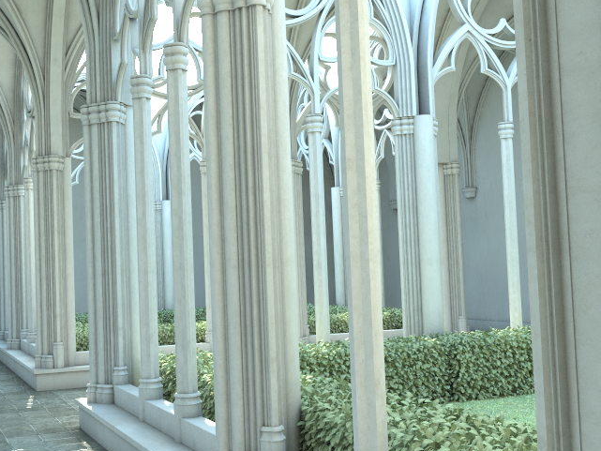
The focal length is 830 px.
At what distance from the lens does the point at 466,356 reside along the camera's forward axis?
1121 cm

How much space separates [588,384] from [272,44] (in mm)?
4071

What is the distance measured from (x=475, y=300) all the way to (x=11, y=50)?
1425 centimetres

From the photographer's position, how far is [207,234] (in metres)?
15.8

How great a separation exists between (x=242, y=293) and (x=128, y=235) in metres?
4.70

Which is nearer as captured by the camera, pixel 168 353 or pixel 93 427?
pixel 93 427

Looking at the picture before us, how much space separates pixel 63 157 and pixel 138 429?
7590 millimetres

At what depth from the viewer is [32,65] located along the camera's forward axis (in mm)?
14299

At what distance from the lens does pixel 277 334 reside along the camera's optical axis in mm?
5990

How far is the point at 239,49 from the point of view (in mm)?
6056

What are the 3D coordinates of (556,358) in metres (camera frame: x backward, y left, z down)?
(-2.93, -0.88, 0.46)

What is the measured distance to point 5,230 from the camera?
2153 centimetres

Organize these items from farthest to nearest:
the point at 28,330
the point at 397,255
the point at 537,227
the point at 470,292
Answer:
the point at 397,255 → the point at 470,292 → the point at 28,330 → the point at 537,227

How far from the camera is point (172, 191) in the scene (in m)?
7.70

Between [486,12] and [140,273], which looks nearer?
[140,273]

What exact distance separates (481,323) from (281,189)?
1859cm

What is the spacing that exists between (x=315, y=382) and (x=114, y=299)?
3559 millimetres

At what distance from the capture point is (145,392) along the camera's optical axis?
28.5 feet

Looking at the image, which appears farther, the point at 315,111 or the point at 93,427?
the point at 315,111

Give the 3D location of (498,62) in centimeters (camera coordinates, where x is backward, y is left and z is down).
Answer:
(-1308, -303, -251)

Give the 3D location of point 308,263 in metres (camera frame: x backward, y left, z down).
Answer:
(-30.76, -0.26, 1.38)

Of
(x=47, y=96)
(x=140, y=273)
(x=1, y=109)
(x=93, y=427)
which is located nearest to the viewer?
(x=140, y=273)

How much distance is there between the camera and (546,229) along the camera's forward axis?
2.96 metres
